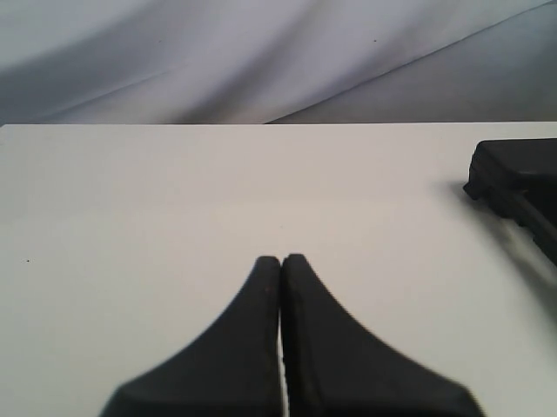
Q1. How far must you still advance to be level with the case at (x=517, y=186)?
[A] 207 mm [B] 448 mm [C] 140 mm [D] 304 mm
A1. [D] 304 mm

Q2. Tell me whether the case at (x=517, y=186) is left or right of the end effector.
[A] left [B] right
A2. [B] right

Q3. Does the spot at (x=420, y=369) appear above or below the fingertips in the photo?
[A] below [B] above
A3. [A] below

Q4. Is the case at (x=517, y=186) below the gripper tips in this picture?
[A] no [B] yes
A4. [A] no

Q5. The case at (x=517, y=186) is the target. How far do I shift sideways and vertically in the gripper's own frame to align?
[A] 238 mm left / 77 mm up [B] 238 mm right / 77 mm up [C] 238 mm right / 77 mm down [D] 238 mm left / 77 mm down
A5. [C] 238 mm right / 77 mm down

